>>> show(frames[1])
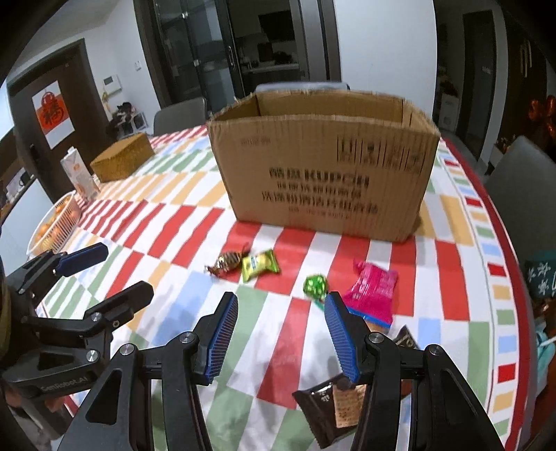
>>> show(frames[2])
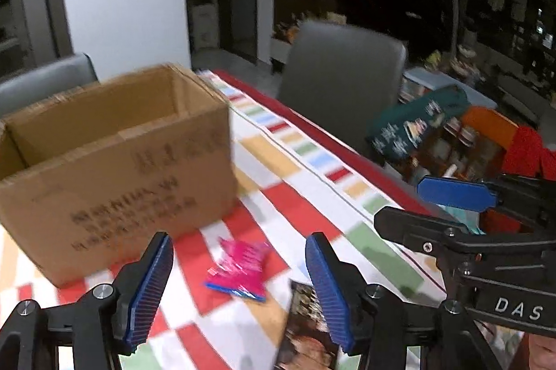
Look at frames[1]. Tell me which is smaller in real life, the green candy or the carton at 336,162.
the green candy
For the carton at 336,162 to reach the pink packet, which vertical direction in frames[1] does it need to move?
down
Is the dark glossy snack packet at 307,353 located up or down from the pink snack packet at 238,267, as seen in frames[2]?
down
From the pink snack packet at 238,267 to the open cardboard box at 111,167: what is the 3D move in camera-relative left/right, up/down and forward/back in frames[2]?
left by 4.0 inches, up by 3.6 inches, back by 1.6 inches
